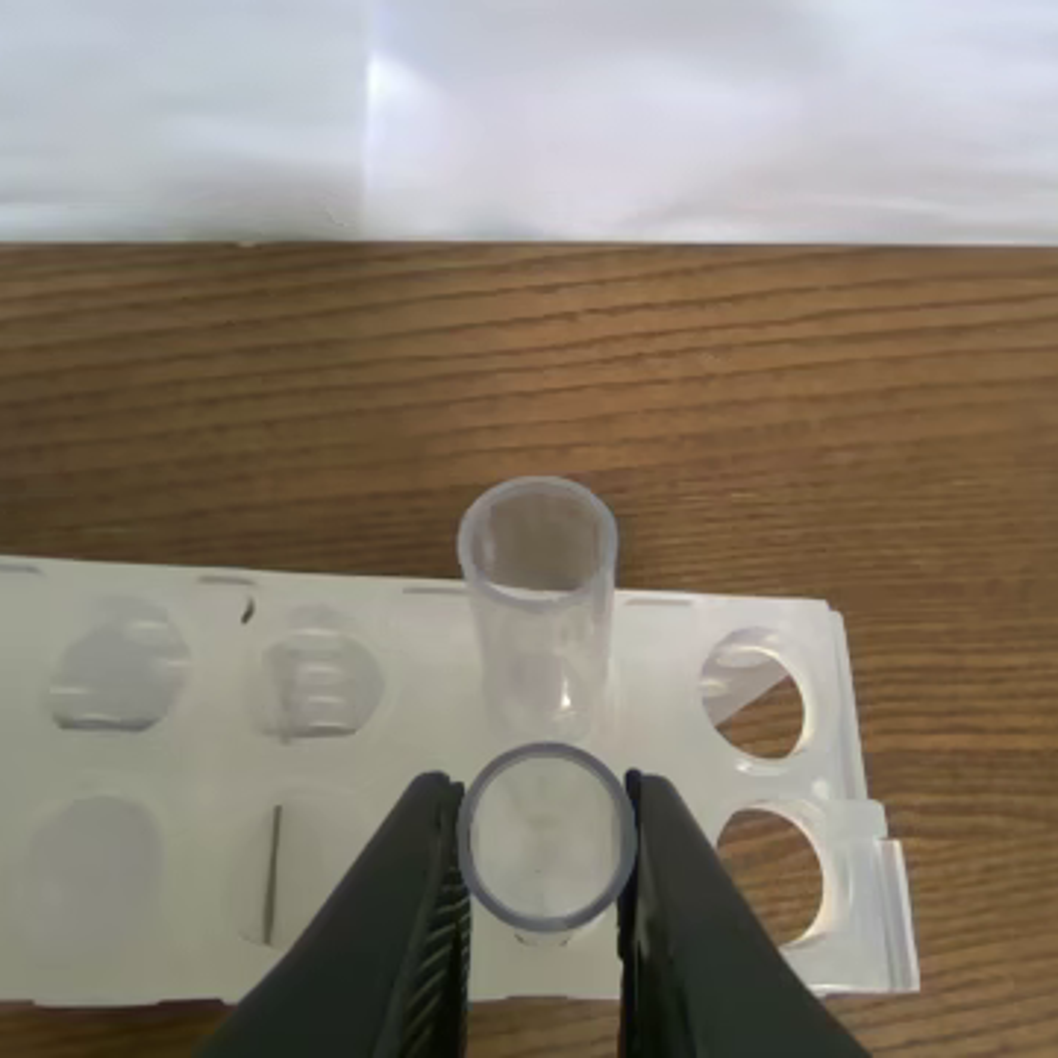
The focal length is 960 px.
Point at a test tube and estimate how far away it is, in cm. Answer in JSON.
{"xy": [539, 524], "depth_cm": 10.9}
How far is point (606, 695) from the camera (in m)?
0.134
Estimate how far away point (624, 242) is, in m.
0.293
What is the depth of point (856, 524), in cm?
26.4
